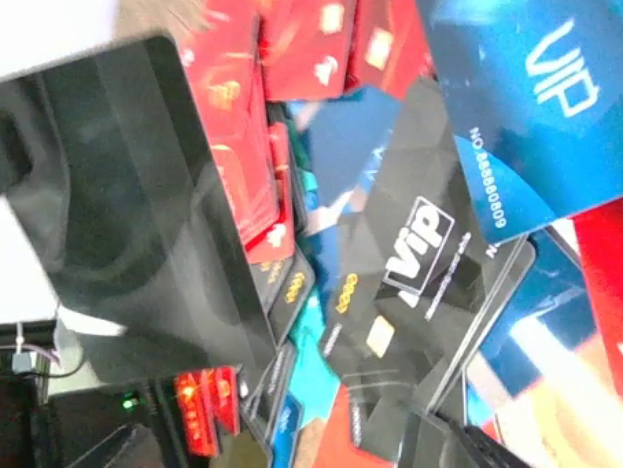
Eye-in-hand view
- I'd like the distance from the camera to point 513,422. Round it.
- Roughly 14 centimetres
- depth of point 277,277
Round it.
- Roughly 22 centimetres
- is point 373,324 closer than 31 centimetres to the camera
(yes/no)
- Yes
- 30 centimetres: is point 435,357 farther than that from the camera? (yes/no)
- No
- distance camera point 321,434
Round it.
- Roughly 21 centimetres
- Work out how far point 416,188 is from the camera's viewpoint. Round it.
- Roughly 16 centimetres
